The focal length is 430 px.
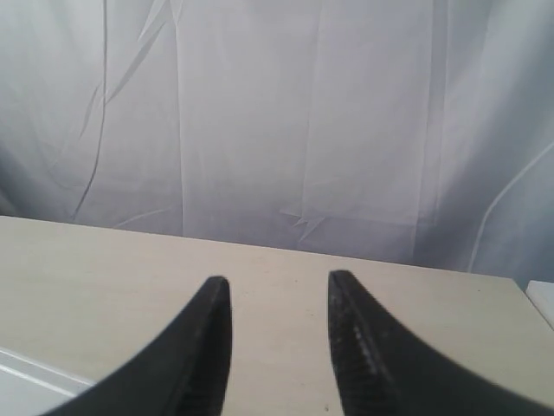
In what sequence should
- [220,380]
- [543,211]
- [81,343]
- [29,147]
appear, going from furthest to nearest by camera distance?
[29,147] → [543,211] → [81,343] → [220,380]

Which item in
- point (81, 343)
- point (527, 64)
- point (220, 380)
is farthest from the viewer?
point (527, 64)

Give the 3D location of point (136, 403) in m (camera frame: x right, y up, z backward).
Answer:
(-0.020, -0.031, -0.063)

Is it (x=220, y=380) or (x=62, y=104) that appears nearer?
(x=220, y=380)

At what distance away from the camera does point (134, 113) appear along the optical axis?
32.29 inches

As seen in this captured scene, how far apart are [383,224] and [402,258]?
0.286 ft

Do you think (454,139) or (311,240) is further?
(311,240)

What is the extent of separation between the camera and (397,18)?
695 millimetres

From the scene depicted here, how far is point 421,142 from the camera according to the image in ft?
2.543

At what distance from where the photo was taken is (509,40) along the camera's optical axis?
2.263 feet

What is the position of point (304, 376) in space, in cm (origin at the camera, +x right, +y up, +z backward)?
(3.2, -21.0, -48.4)

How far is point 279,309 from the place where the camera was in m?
0.593

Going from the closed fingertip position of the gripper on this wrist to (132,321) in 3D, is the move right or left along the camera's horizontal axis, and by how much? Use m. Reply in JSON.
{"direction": "left", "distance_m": 0.183}

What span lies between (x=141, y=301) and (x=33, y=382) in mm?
165

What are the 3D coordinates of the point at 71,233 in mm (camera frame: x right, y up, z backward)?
(-351, -74, -738)

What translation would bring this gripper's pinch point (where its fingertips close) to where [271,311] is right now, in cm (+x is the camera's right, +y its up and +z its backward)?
(-0.8, -13.3, -46.7)

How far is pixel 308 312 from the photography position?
1.945 feet

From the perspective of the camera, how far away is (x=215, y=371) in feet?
0.307

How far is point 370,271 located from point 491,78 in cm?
38.0

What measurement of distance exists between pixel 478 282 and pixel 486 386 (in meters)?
0.727

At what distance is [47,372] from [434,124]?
0.677 meters

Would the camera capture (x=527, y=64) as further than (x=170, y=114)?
No

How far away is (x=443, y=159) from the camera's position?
783 millimetres

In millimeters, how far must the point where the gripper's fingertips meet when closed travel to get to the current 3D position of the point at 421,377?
56

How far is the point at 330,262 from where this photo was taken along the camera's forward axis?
0.728 meters

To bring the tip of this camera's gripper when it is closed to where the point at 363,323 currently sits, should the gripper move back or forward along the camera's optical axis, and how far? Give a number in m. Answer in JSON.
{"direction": "back", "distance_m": 0.033}

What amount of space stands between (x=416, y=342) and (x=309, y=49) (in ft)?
2.315
